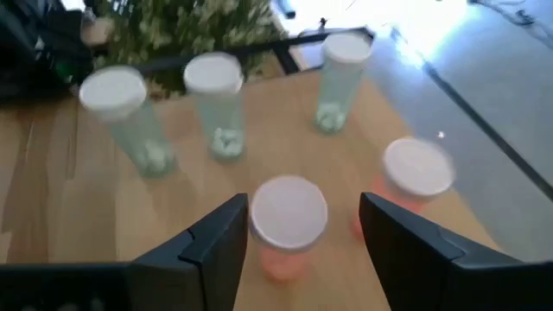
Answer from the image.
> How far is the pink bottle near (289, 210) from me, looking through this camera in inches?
approx. 4 in
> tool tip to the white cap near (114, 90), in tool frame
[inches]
left 3 in, up 2 in, forward 1 in
